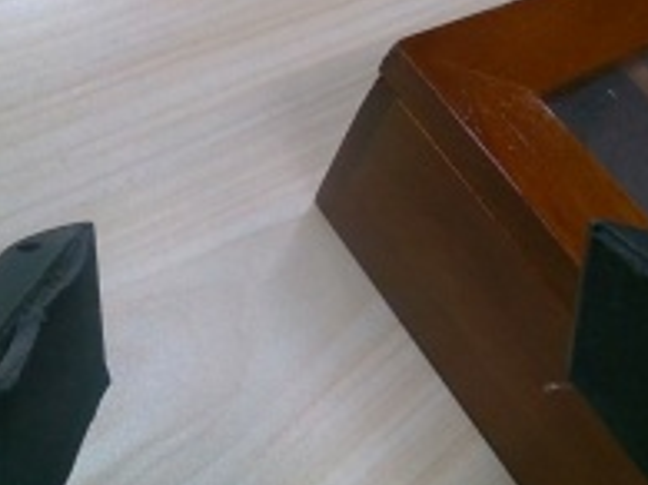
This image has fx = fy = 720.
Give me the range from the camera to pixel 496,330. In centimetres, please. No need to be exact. 16
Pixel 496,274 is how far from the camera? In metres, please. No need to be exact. 0.15
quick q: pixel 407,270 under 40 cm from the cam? yes
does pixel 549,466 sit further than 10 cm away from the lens yes
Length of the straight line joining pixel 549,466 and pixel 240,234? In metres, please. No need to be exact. 0.09
